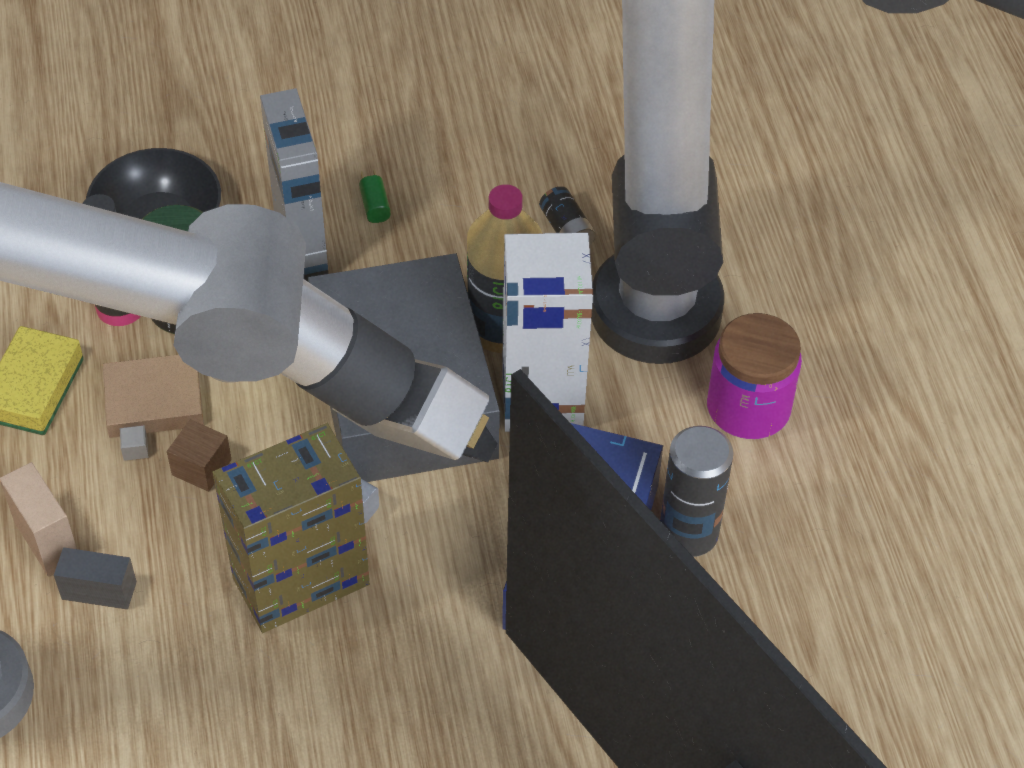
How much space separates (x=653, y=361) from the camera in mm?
1901

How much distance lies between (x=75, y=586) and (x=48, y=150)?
0.537 m

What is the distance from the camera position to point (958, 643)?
1736mm

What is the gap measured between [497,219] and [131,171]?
1.418ft

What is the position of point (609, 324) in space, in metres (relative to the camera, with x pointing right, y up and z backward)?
(0.091, 0.056, -1.894)

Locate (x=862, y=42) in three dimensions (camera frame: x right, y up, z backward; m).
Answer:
(0.375, 0.365, -2.166)

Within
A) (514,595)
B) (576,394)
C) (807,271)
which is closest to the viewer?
(514,595)

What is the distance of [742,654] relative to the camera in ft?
4.172

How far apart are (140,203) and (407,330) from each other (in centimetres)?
35.4

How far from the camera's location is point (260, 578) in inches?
65.52

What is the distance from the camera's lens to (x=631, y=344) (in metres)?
1.890

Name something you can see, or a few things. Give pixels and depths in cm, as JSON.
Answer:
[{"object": "sponge", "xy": [36, 378], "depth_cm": 185.2}, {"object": "block", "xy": [95, 578], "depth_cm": 171.6}]

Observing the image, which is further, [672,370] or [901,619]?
[672,370]

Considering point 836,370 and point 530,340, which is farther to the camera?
point 836,370

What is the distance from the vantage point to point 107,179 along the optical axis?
2.001m

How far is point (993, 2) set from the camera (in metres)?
1.586

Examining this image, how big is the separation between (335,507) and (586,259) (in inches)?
11.96

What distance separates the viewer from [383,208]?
78.38 inches
